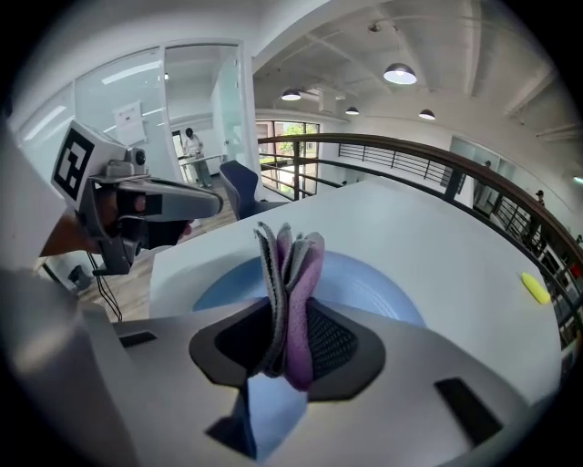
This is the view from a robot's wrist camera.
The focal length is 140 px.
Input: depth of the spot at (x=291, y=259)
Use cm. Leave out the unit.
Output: 10.5
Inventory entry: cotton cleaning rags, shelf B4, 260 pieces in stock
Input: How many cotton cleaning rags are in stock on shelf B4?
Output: There are 260 pieces in stock.
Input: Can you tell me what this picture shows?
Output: A gripper works over a white table in a bright, open office-like space, with another gripper device at the left and a railing behind the table.
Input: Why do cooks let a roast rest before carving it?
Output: Resting helps the meat hold on to its juices when it is cut.
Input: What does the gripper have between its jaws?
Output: It is holding a folded bundle of soft-looking grey and purple fabric.
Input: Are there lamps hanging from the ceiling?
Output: Yes, several of them.
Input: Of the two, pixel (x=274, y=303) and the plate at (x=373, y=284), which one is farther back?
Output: plate at (x=373, y=284)
